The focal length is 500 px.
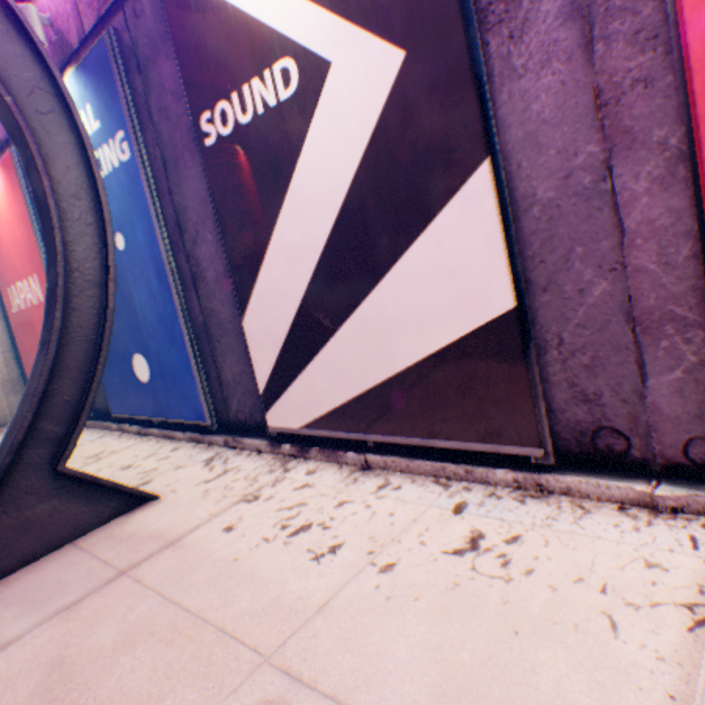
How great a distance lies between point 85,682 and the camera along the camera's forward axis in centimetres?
239

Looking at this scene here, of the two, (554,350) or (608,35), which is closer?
(608,35)

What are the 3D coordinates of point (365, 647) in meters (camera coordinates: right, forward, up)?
(0.04, 2.32, -1.32)

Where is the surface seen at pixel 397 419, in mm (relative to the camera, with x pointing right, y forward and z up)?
(323, 3903, -505)

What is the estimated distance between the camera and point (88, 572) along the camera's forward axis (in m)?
3.40

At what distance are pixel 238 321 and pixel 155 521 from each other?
2.02 meters

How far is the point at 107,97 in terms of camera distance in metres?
5.14

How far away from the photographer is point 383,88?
320 centimetres

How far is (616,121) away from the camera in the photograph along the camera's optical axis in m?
2.66

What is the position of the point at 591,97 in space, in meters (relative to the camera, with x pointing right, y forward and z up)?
(1.22, 2.70, 1.33)

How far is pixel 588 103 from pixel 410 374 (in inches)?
76.6

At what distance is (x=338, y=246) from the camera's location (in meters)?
3.78

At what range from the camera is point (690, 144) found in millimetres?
2442

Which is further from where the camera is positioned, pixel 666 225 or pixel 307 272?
pixel 307 272

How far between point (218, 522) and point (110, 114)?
177 inches

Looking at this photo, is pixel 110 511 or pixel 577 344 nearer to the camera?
pixel 577 344

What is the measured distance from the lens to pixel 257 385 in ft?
16.2

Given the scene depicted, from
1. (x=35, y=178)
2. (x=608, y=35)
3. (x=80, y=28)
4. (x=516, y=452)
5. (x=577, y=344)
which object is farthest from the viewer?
(x=80, y=28)

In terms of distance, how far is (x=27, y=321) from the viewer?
863cm

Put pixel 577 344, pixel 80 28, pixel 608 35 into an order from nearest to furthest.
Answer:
pixel 608 35 < pixel 577 344 < pixel 80 28

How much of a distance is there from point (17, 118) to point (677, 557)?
5158 mm

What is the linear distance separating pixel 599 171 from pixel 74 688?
12.3 feet

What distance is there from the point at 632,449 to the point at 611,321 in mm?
760
